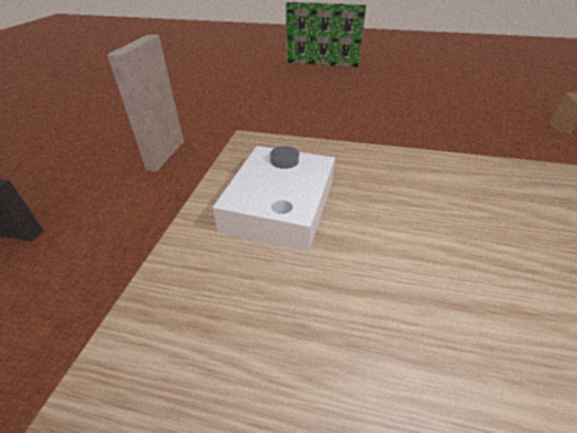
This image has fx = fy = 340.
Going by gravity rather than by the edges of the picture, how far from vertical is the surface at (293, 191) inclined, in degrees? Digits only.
90
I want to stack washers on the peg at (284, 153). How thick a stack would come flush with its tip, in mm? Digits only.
15
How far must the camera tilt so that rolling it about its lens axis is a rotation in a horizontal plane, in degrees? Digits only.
48
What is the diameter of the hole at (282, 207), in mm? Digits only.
32
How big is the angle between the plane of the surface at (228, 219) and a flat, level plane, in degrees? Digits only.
90
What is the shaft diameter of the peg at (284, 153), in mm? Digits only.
51
